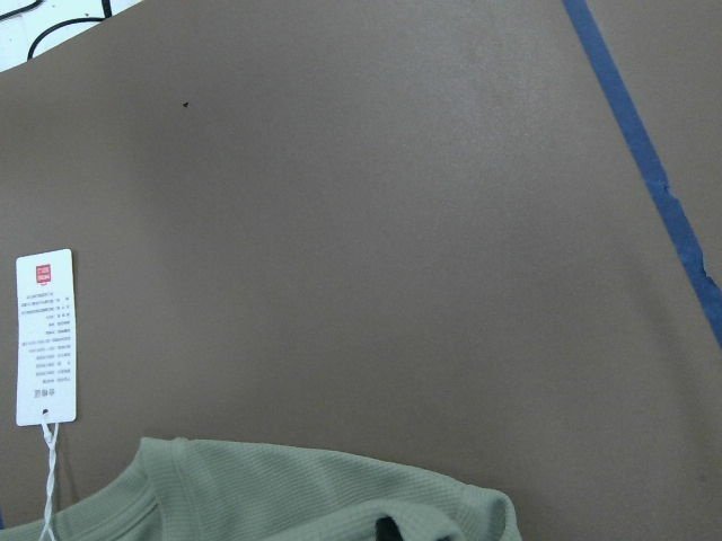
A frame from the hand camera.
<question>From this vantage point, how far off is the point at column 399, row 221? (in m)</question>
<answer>About 0.271 metres</answer>
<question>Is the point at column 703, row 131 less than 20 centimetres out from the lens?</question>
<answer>No</answer>
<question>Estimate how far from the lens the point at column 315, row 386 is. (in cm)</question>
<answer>About 26.9 centimetres</answer>
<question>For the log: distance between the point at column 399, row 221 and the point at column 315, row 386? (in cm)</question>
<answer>About 9.6 centimetres</answer>
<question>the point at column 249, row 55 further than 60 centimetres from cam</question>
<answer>No</answer>
